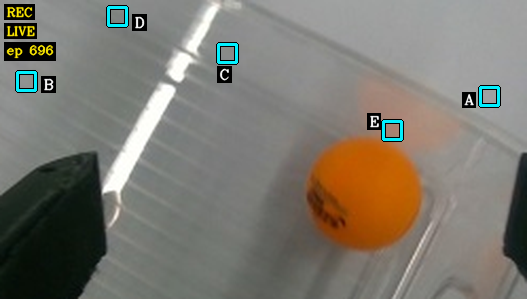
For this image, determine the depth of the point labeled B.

20.7 cm

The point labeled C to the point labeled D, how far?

5.4 cm

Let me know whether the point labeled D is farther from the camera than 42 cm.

No

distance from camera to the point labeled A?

19.4 cm

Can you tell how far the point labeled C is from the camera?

20.3 cm

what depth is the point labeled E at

19.5 cm

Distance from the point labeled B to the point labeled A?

20.4 cm

